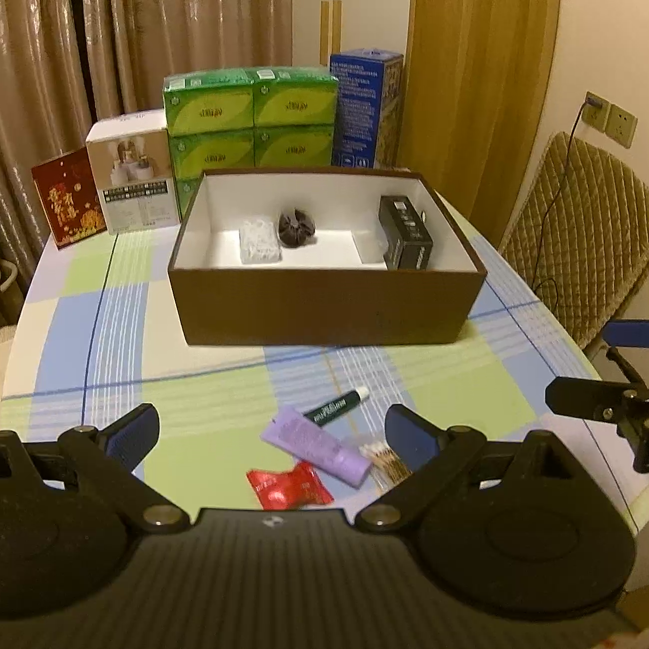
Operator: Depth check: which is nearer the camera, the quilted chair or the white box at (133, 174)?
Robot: The white box
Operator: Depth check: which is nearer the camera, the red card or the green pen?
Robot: The green pen
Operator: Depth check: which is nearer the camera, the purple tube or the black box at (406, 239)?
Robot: The purple tube
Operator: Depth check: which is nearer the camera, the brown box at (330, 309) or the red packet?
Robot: The red packet
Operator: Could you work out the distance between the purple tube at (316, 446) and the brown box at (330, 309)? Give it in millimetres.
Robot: About 146 mm
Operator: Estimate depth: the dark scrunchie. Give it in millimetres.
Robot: About 568 mm
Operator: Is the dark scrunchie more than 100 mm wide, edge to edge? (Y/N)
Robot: N
